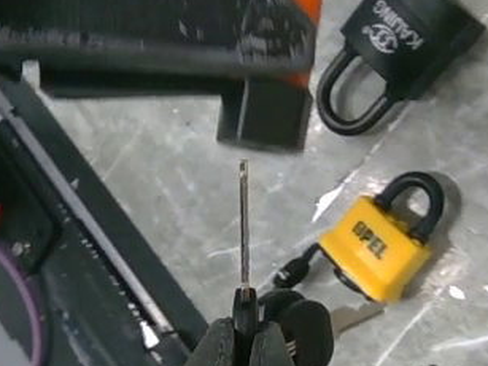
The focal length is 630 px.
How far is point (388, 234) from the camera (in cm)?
30.5
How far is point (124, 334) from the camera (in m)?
0.446
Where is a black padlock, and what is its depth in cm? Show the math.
Pixel: (410, 27)
Edge pixels: (347, 22), (425, 91)
Size in pixels = sqrt((425 - 347)^2 + (91 - 22)^2) = 104 px
True size ≈ 5.3 cm
Distance = focal length * true size / size in pixels = 630 * 5.3 / 104 = 32.1 cm
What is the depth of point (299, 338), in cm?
16.6
